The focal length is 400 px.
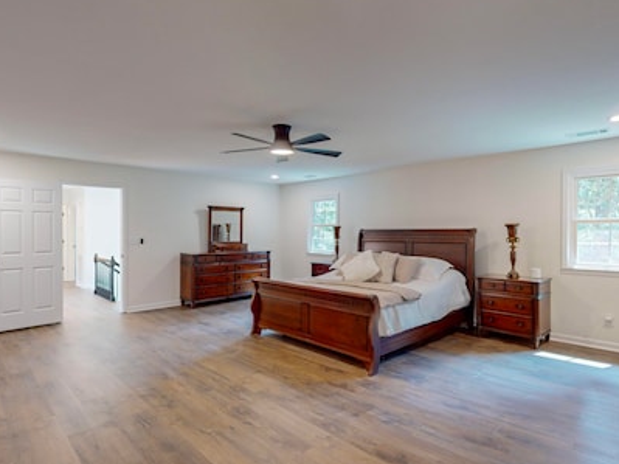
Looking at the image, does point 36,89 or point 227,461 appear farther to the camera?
point 36,89

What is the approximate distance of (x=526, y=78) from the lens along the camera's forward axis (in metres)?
2.63

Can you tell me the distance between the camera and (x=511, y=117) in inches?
138

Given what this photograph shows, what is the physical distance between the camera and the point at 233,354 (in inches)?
173

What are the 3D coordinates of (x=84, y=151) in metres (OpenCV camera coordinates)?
(-2.91, -1.05, 5.36)

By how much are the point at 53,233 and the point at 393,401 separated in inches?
205

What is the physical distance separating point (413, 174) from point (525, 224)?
185 cm

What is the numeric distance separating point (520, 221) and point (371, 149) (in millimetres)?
2144

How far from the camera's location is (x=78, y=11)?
194cm

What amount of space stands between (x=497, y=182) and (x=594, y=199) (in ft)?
3.73

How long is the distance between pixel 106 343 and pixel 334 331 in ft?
9.04

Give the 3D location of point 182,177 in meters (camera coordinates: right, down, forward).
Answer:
(-2.25, -0.97, 7.26)

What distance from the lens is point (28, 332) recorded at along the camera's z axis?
544cm

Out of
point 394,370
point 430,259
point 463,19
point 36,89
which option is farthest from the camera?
point 430,259

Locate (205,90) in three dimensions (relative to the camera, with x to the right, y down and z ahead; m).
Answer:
(-0.76, -1.05, 3.02)

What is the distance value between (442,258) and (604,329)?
6.65 feet

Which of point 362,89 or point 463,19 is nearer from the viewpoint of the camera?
point 463,19

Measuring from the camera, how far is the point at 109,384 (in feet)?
11.9

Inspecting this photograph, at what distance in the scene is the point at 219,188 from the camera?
25.6ft

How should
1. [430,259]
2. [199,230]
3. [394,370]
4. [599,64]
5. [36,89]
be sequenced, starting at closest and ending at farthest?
[599,64] → [36,89] → [394,370] → [430,259] → [199,230]

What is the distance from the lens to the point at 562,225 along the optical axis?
4696mm

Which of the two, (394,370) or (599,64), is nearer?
(599,64)

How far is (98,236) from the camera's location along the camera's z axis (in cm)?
875
